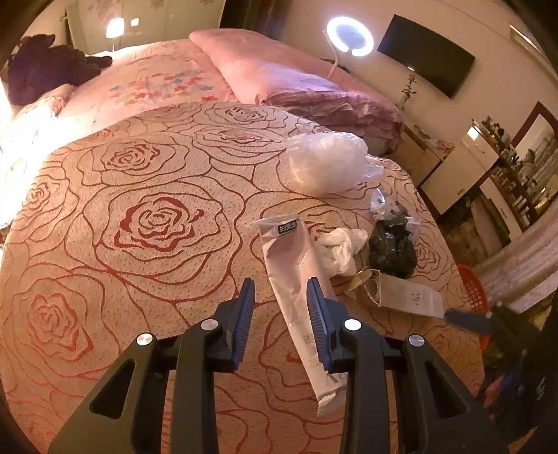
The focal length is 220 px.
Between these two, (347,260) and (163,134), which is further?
(163,134)

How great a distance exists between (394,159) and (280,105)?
0.813 meters

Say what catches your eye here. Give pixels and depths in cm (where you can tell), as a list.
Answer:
- bed cover (139, 217): 15.7 cm
- white tube (296, 293): 15.6 cm
- clear bag (324, 163)

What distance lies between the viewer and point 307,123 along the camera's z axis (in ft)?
1.179

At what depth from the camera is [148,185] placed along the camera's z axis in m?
0.175

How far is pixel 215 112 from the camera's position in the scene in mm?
304

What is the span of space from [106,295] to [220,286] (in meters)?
0.090

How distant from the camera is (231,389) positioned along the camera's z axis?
0.112 meters

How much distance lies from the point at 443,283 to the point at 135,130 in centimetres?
48.0

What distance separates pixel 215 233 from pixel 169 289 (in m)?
0.059

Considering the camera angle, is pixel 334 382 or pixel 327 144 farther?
pixel 327 144

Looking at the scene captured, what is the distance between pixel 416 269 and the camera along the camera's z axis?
0.220 meters

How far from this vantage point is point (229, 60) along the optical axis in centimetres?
60.0

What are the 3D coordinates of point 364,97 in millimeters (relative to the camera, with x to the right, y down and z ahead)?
(326, -513, 654)

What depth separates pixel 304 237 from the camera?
17.2 centimetres

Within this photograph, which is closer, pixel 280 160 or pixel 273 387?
pixel 273 387

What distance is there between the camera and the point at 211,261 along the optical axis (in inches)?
6.25

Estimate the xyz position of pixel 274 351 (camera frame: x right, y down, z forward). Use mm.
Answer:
(-2, 84, 136)
